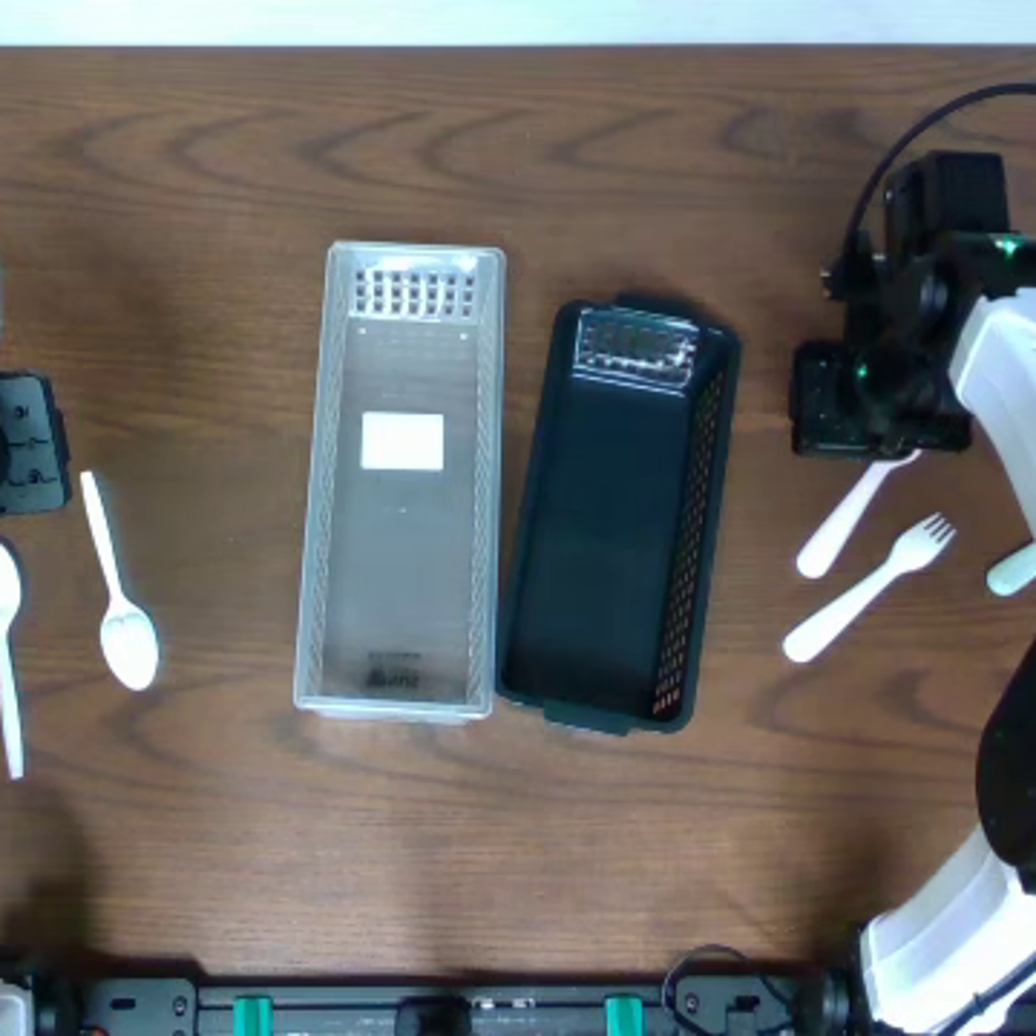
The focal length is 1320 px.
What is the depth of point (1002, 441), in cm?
58.1
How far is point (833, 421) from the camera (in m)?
0.786
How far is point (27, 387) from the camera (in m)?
0.607
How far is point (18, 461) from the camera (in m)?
0.616
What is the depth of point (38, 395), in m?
0.608
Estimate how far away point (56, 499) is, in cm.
62.0
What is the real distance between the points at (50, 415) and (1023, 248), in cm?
46.3
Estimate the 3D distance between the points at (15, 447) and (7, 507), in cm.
3.0
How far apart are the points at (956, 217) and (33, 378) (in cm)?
47.6
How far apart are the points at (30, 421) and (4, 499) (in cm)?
4.0
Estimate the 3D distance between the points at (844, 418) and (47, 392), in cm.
47.0
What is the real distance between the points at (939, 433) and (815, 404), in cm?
7.5
